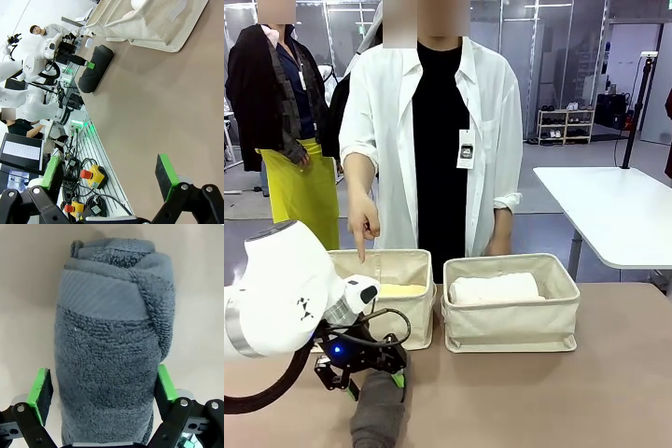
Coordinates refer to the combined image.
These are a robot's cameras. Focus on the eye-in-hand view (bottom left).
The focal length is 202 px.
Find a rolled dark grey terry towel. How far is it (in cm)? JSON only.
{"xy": [112, 348], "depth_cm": 11.3}
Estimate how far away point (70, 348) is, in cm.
11.9
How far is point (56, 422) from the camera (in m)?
0.196
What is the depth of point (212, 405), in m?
0.095
